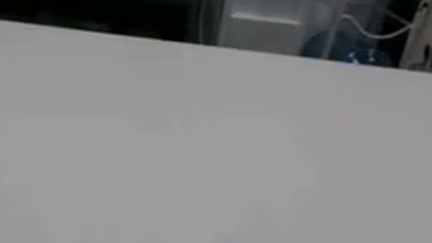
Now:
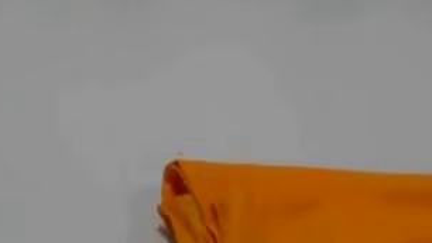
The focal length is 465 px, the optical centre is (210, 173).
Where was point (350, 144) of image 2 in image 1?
out of view
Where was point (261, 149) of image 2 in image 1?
out of view
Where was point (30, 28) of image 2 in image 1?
out of view
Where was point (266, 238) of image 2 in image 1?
out of view
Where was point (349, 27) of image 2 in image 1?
out of view
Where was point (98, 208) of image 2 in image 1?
out of view
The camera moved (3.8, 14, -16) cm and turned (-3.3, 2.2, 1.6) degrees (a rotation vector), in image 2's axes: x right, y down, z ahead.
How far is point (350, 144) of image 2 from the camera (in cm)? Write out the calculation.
In image 1: out of view, so can't triangulate
Depth ≈ 33.7 cm
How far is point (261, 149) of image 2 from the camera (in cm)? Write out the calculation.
In image 1: out of view, so can't triangulate
Depth ≈ 31.5 cm
